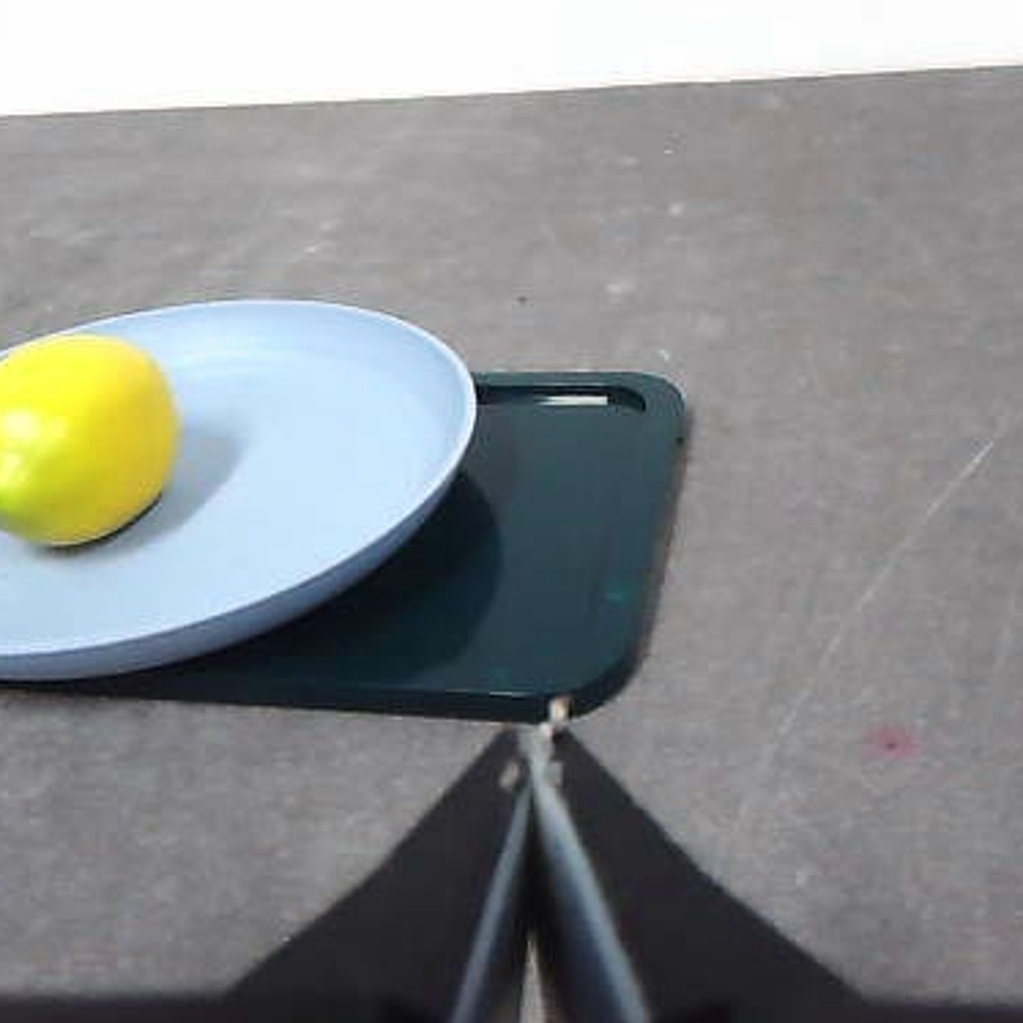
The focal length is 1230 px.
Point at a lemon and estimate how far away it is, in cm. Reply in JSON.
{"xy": [64, 433], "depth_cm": 33.5}
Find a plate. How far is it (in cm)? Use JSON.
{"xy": [321, 458], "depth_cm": 38.9}
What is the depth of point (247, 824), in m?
0.284
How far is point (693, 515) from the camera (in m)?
0.365
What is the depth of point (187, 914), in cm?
26.5
